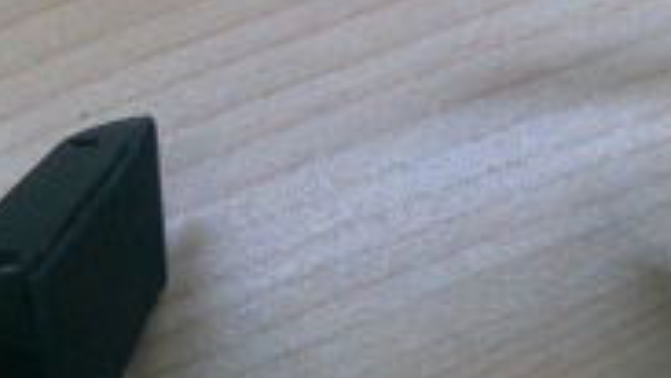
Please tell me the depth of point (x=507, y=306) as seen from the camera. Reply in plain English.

The z-distance from the camera to point (x=507, y=306) is 10.4 centimetres.

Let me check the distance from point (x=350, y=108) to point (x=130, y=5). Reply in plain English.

Point (x=130, y=5) lies at a distance from point (x=350, y=108) of about 4.0 centimetres.

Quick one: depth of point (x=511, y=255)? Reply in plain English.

The image puts point (x=511, y=255) at a depth of 10.7 centimetres.

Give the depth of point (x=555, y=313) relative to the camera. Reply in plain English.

From where the picture was taken, point (x=555, y=313) is about 10.3 centimetres away.

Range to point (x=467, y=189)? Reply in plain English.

Point (x=467, y=189) has a depth from the camera of 11.1 centimetres.

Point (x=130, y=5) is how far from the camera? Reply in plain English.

From the viewpoint of this photo, point (x=130, y=5) is 12.5 centimetres away.

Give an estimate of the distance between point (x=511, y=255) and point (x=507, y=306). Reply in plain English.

The vector from point (x=511, y=255) to point (x=507, y=306) has a length of 0.7 centimetres.

